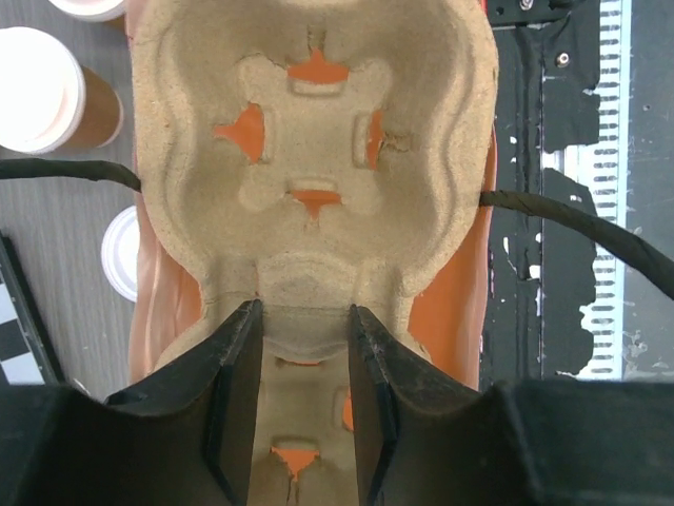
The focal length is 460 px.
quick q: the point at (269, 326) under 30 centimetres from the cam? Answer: Yes
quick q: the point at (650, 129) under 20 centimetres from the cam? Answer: No
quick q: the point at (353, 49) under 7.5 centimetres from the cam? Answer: No
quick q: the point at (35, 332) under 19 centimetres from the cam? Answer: No
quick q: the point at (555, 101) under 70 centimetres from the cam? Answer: Yes
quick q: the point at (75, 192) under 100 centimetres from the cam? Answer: Yes
